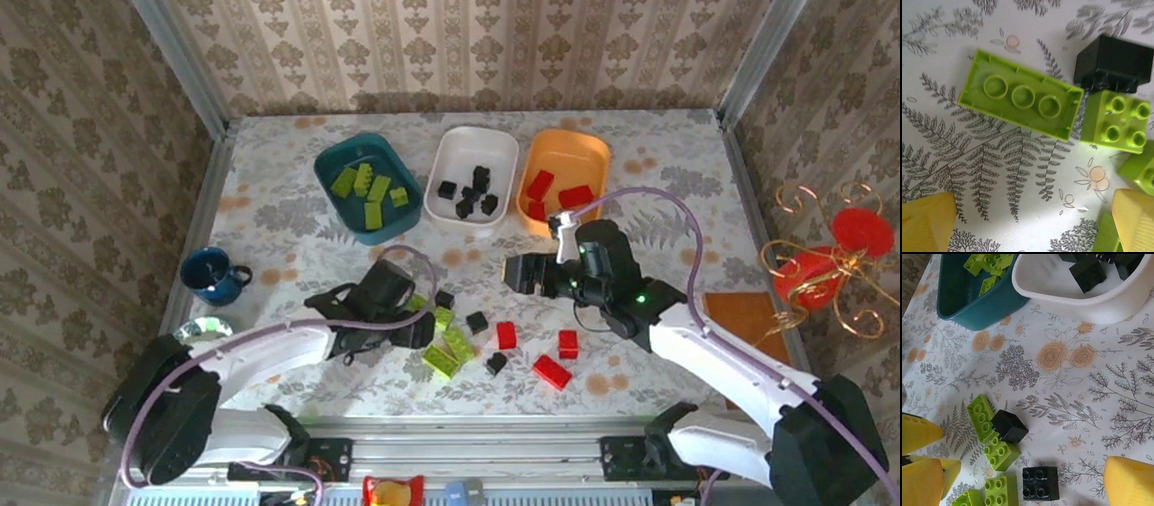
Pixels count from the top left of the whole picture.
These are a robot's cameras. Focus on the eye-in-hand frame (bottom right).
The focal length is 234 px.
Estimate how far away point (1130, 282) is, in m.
0.194
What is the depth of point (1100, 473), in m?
0.219
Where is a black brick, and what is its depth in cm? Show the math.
Pixel: (1040, 482)
Endpoints: (1022, 484), (1058, 483)
Size in pixels = √((1058 - 1022)² + (484 - 483)²) = 36 px
Real size ≈ 3.6 cm
Distance from the camera = focal length · real size / size in pixels = 234 · 3.6 / 36 = 23.4 cm
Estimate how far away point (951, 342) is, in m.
0.444
